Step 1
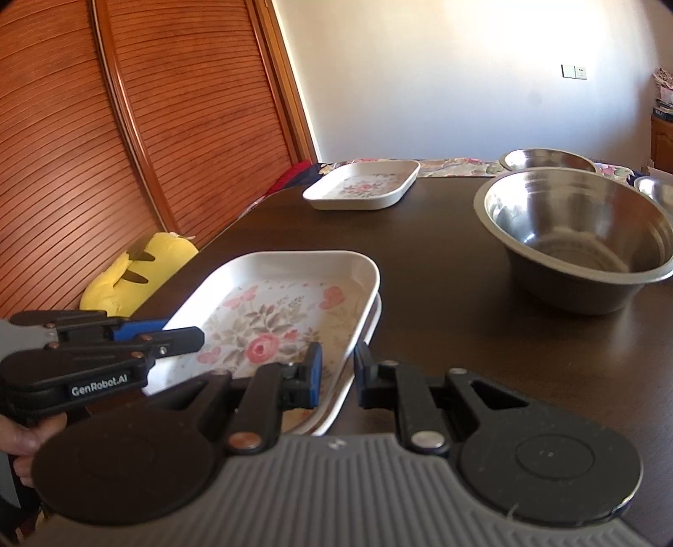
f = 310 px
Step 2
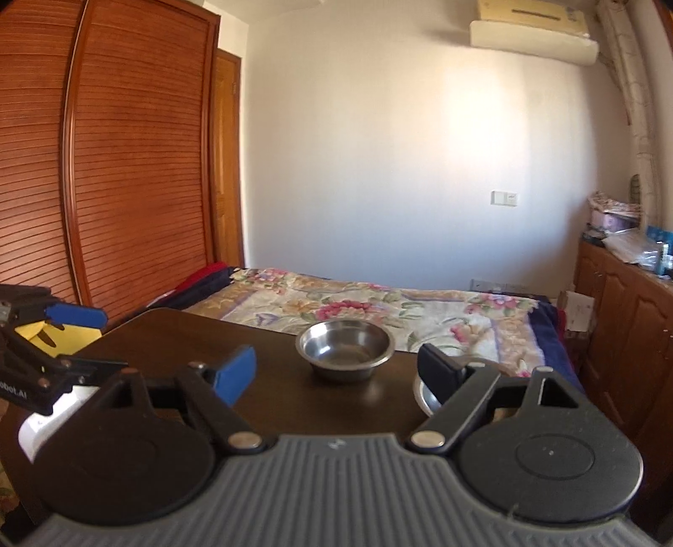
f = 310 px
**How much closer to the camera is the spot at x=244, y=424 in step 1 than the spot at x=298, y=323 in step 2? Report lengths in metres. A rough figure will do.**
1.05 m.

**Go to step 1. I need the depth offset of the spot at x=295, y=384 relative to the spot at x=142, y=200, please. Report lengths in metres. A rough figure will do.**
-0.67 m.

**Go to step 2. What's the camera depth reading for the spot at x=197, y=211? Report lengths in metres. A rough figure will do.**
1.28 m.

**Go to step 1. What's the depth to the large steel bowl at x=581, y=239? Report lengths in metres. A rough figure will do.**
0.21 m.

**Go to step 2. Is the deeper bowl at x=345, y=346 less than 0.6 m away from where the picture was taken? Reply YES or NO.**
YES.

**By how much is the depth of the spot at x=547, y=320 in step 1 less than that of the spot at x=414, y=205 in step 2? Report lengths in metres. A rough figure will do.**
1.77 m.

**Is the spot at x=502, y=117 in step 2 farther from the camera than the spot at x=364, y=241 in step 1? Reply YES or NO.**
YES.

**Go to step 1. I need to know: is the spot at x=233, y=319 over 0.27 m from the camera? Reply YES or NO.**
NO.

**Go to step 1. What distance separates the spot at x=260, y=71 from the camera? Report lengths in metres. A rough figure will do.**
1.05 m.

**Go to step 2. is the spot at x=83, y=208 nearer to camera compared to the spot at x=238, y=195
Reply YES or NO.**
YES.

